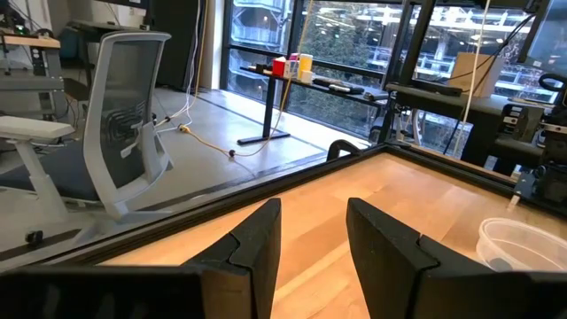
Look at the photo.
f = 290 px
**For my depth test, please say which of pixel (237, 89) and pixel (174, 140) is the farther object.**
pixel (237, 89)

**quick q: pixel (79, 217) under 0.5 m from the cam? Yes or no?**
no

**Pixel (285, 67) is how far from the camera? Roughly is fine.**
2.2 m

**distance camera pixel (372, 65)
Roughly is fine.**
3.1 m

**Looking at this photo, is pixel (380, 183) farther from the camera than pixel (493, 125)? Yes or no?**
no

